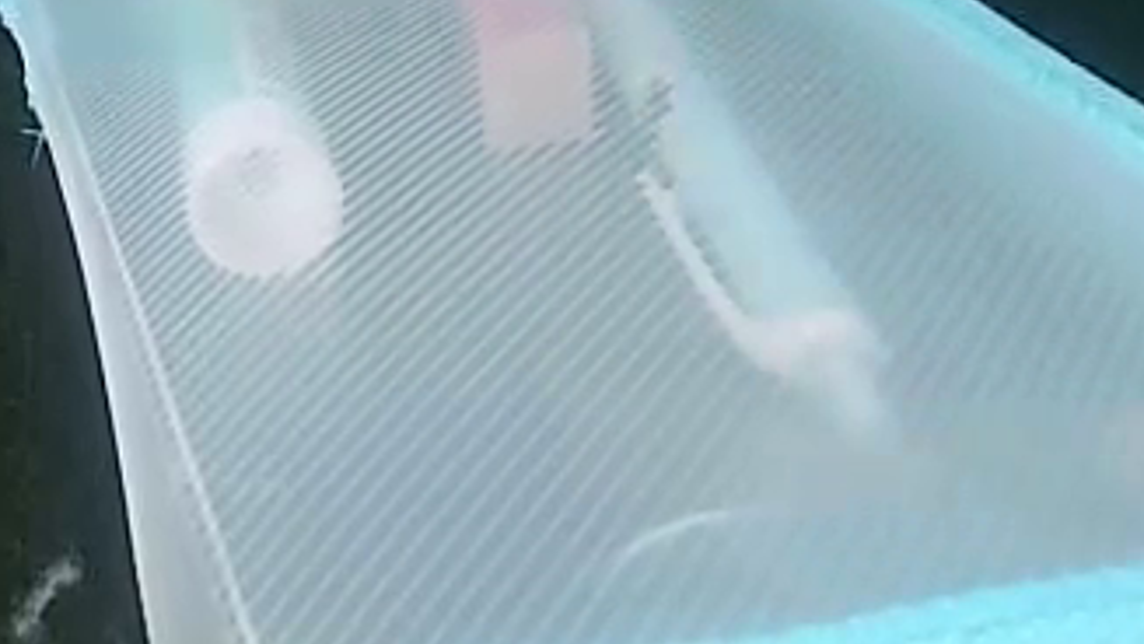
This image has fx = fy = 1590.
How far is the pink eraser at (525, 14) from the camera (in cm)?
26.3
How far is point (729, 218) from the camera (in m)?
0.221
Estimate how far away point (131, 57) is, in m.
0.254
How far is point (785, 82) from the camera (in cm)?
24.2
